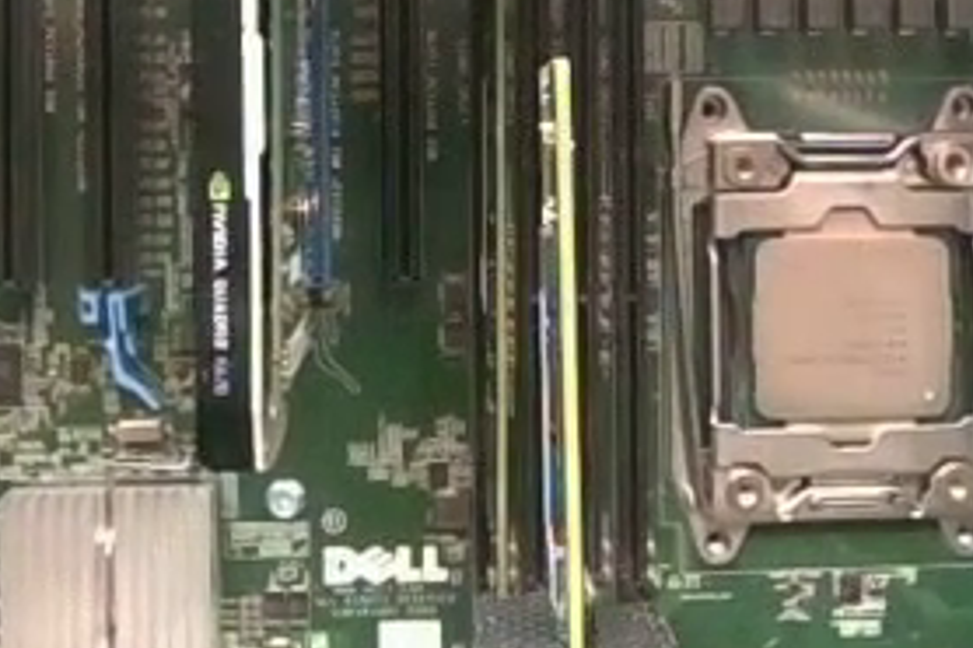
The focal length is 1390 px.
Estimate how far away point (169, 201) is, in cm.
29.4
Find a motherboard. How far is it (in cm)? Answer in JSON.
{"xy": [645, 348], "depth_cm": 29.8}
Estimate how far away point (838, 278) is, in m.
0.296
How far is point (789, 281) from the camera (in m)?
0.296
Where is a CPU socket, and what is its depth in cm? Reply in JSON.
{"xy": [841, 320], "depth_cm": 29.6}
